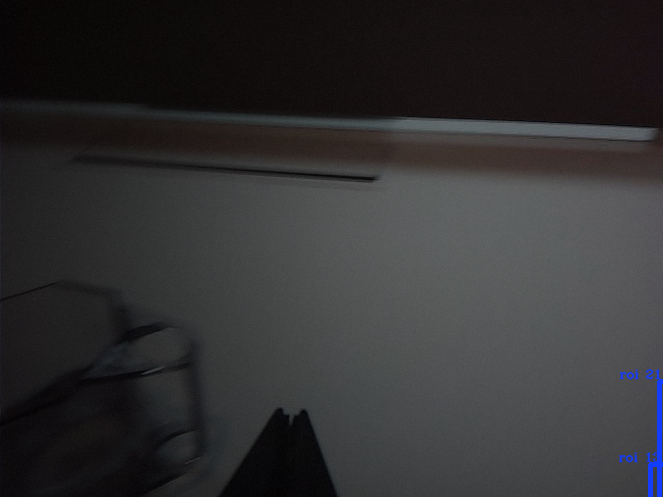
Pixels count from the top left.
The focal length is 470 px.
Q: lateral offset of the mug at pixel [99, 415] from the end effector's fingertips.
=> 12.8cm left, roughly.
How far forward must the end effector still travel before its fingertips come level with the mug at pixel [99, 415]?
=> Something like 11.3cm.
